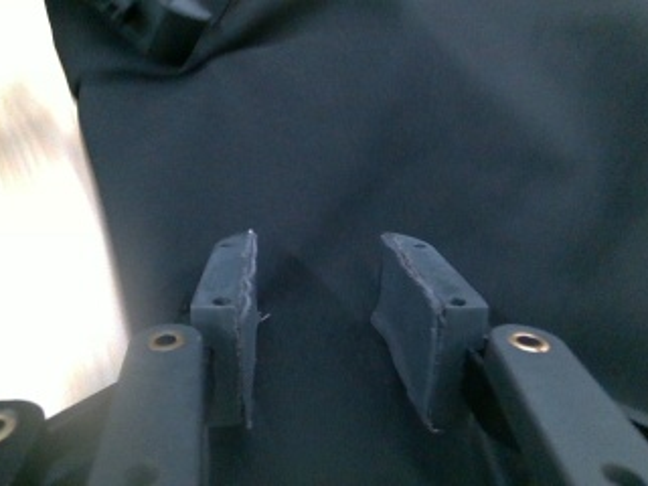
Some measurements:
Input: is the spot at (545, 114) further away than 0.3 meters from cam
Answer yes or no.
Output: no
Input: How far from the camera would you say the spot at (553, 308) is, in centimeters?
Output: 16.6
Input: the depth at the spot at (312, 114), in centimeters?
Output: 19.1
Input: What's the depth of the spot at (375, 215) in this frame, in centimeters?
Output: 17.4
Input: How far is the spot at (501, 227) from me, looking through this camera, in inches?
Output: 6.9
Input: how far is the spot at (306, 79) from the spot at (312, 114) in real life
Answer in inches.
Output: 0.8
